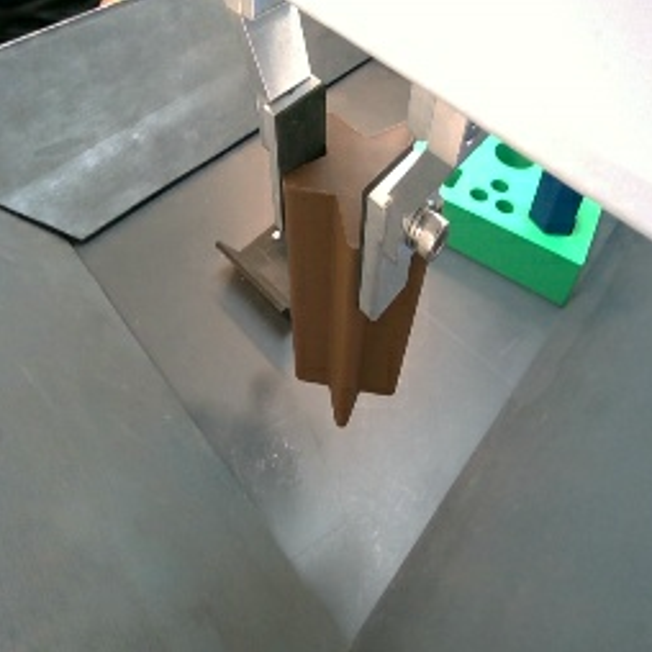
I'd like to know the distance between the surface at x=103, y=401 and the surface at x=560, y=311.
about 0.474 m
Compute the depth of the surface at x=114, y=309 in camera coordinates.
about 0.460 m
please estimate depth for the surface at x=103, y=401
about 0.334 m
